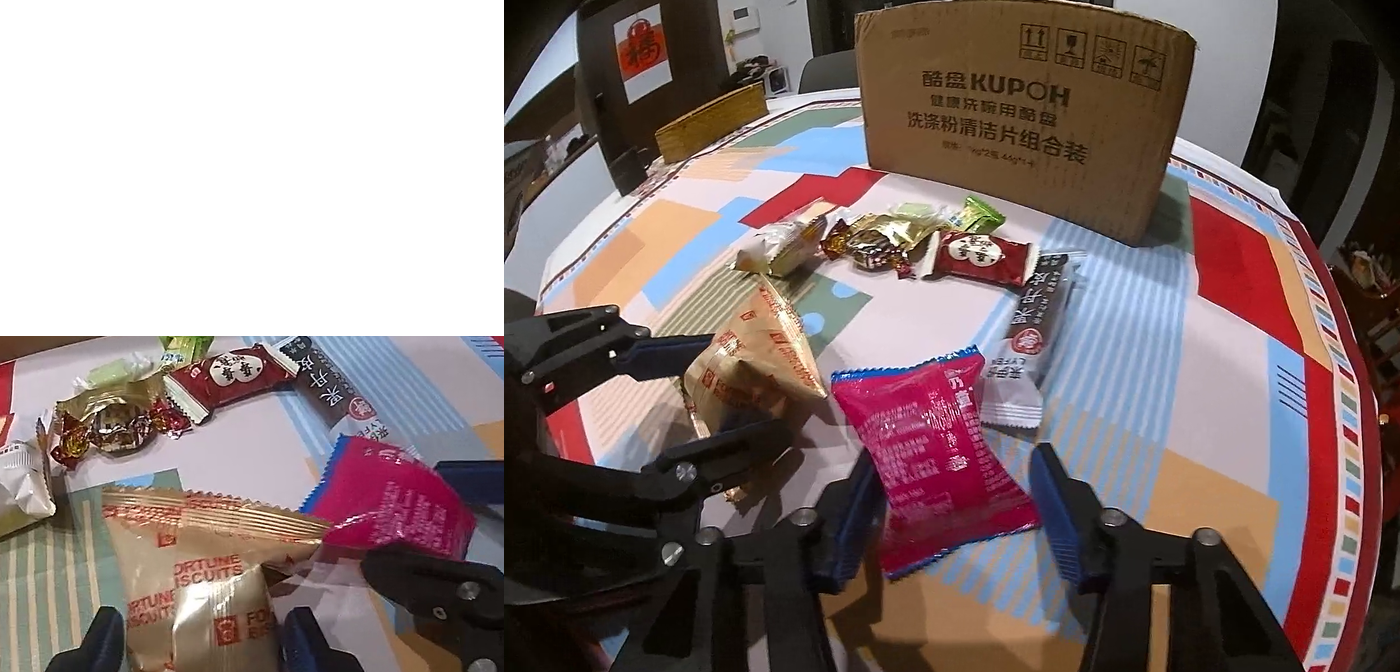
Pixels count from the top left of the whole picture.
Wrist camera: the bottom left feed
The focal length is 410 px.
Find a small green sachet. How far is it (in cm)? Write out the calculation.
Location: (185, 346)
Endpoints: (162, 348), (209, 348)
Apparent size = 209 - 162 = 47 px
True size ≈ 2.5 cm
Depth = focal length × true size / apparent size = 410 × 2.5 / 47 = 21.8 cm
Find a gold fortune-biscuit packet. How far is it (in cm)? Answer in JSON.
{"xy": [209, 599], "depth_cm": 9.5}
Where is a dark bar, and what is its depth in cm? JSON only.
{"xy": [335, 393], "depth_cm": 17.3}
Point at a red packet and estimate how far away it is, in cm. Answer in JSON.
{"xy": [235, 376], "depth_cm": 18.5}
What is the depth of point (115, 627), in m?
0.107
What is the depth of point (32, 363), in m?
0.228
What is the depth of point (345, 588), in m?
0.137
